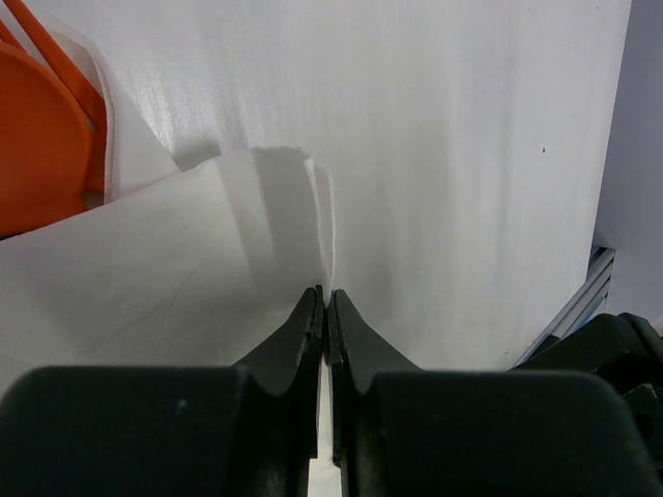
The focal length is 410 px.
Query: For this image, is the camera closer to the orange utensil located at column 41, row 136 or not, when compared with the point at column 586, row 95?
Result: Yes.
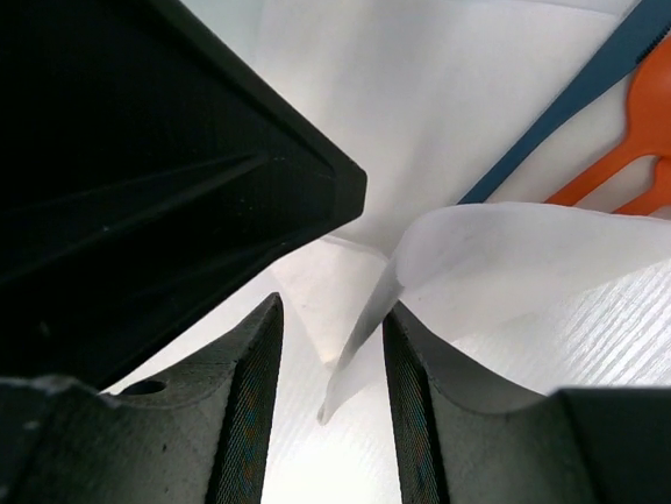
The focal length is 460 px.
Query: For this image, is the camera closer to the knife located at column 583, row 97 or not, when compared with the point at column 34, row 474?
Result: No.
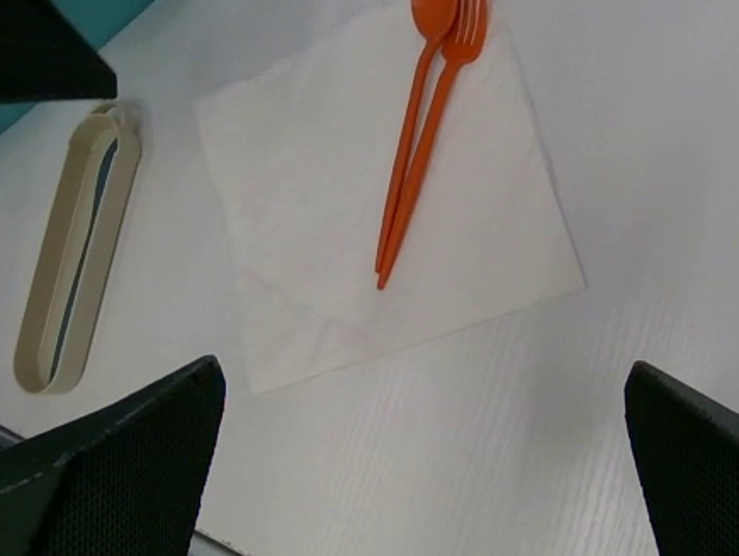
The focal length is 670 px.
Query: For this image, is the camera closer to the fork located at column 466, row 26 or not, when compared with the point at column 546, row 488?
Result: No.
